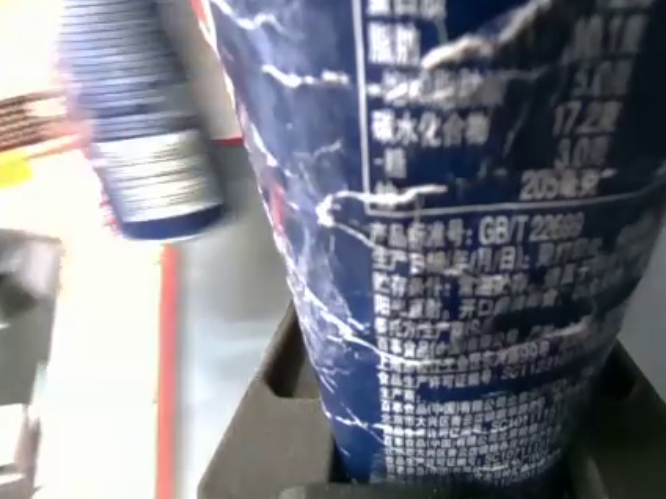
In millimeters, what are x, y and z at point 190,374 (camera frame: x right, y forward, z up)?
(-72, 272, -64)

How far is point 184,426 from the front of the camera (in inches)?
9.93

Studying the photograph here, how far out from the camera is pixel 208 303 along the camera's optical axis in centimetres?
30.4

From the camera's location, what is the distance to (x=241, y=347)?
0.28 metres

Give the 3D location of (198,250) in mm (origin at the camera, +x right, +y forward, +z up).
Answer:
(-84, 338, -1)

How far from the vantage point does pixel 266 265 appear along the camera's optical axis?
0.32 m

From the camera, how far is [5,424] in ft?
1.27

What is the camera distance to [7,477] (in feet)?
1.19

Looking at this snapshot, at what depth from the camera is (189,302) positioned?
308 mm

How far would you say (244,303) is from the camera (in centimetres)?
30.0

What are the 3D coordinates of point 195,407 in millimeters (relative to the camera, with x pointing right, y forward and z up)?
(-66, 258, -77)

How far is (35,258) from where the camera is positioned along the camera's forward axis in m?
0.52
